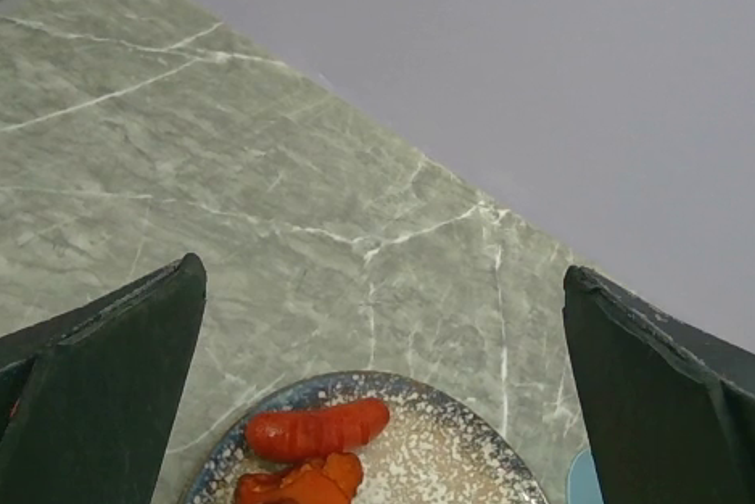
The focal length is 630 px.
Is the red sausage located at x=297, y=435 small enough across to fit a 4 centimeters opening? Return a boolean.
true
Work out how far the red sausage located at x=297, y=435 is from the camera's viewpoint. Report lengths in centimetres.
35.0 centimeters
